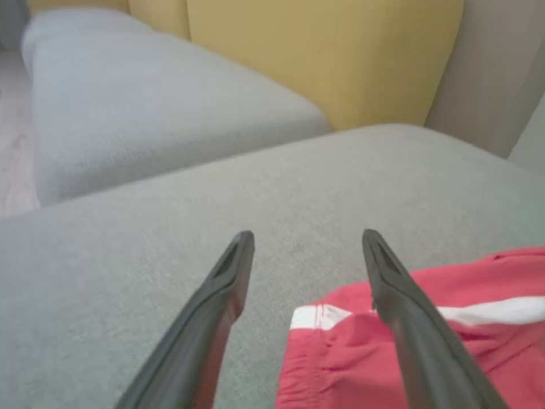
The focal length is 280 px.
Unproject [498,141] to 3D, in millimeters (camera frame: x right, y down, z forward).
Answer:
(623, -176, 692)

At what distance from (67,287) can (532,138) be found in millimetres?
1125

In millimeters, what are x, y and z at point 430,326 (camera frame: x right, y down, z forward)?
(38, 29, 60)

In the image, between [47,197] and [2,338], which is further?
[47,197]

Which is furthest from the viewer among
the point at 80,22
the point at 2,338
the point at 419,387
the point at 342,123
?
the point at 80,22

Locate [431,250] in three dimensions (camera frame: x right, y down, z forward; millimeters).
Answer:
(138, 39, 223)

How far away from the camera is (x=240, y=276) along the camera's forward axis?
0.084 m

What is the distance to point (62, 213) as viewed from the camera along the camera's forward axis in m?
0.267

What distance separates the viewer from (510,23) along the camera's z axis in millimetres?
556

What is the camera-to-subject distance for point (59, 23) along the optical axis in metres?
1.378

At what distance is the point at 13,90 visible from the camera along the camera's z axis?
1.666 meters

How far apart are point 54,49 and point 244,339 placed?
112.8cm

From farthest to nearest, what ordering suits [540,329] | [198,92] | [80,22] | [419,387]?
[80,22], [198,92], [540,329], [419,387]

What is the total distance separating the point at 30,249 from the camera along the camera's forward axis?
8.83 inches

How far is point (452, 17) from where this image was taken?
58.5 centimetres

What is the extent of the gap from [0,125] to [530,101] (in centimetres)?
198.5

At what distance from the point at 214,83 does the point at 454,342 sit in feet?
2.257

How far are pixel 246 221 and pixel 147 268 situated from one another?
3.27 inches

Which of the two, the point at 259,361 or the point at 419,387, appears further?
the point at 259,361

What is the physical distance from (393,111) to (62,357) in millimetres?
727

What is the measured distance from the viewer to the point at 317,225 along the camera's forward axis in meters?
0.243

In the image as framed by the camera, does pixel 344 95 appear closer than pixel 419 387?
No

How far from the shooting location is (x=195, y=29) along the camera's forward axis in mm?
1275
